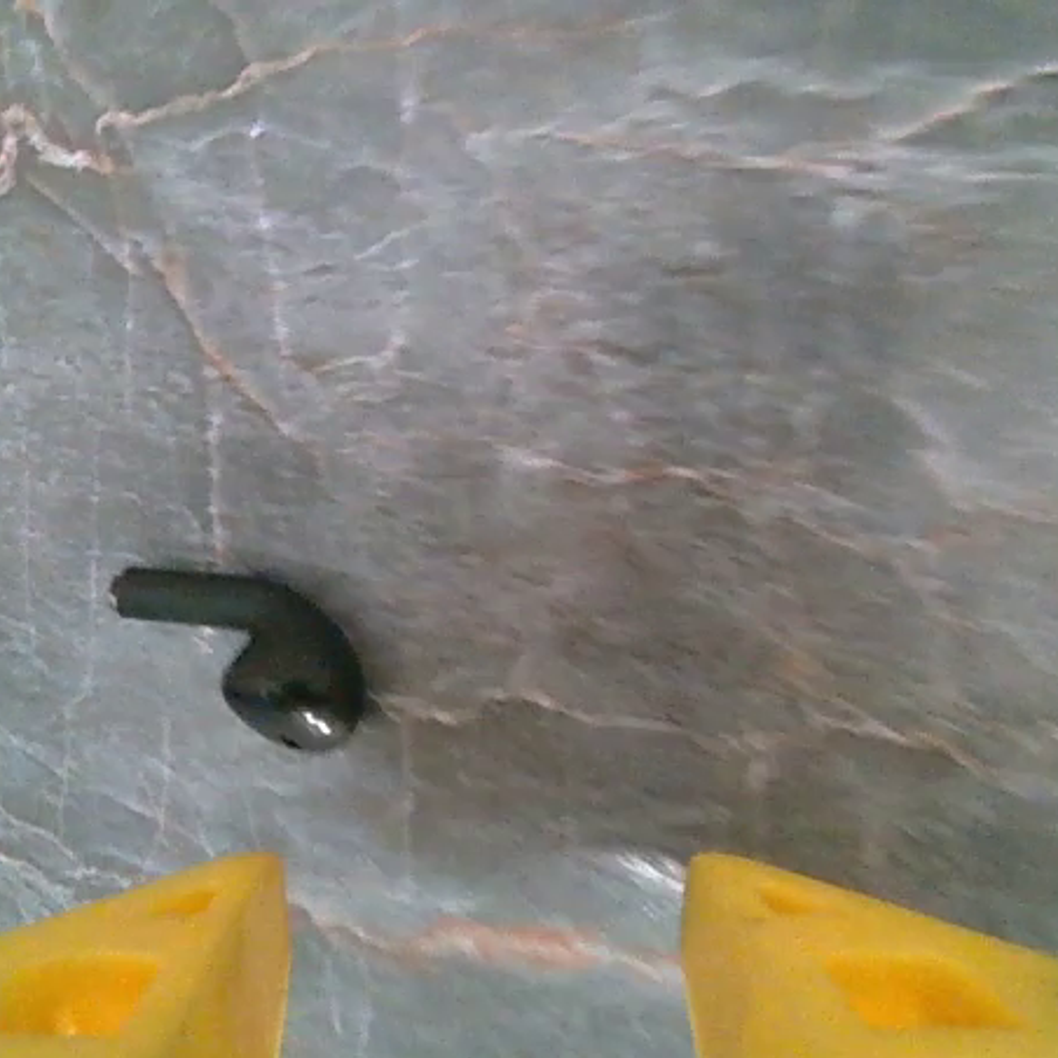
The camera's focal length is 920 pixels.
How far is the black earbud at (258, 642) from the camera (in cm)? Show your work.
Physical size ≈ 2.8 cm
Edges: (172, 568), (354, 726)
Size in pixels = √((354 − 172)² + (726 − 568)²) = 241 px
Depth = focal length × physical size ÷ size in pixels = 920 × 2.8 ÷ 241 = 10.7 cm
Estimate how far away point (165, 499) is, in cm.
10.6
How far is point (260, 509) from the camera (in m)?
0.103
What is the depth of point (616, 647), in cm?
9.6
